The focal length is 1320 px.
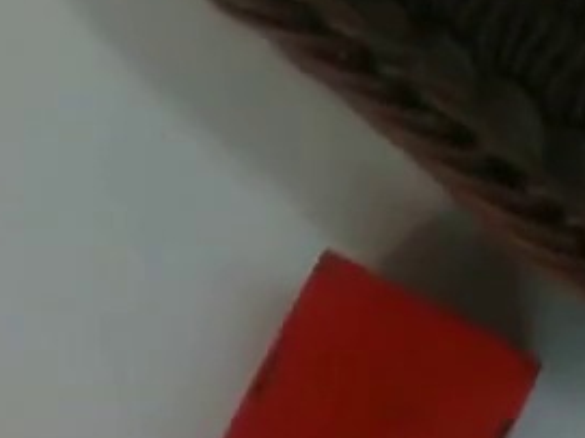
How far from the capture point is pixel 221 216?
31.8 centimetres

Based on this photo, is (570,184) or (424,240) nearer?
(570,184)

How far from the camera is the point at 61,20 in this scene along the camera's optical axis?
0.336 m

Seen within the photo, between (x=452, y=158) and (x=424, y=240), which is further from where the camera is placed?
(x=424, y=240)

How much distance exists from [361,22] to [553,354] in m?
0.094

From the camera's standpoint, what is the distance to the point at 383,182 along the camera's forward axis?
317 millimetres

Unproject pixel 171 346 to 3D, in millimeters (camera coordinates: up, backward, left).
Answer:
(-30, -311, 28)

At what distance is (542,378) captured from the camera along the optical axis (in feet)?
0.984

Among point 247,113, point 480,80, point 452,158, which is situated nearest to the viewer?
point 452,158

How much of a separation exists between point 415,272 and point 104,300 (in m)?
0.074

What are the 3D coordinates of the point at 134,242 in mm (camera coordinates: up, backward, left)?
(-6, -319, 38)

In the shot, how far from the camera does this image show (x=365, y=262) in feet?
1.022

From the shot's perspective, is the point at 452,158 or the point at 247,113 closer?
the point at 452,158

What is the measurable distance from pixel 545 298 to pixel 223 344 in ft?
0.249

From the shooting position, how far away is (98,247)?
0.319m

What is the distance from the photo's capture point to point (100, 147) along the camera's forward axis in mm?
326

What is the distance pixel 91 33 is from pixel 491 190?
129mm

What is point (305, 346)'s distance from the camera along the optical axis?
0.258 meters

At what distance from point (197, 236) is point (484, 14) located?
0.281ft

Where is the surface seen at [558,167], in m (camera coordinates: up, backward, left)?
(0.010, -0.258, -0.052)

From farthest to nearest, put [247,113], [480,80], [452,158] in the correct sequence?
[247,113]
[480,80]
[452,158]

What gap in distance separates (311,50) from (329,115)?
63 millimetres

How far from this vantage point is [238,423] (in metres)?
0.256
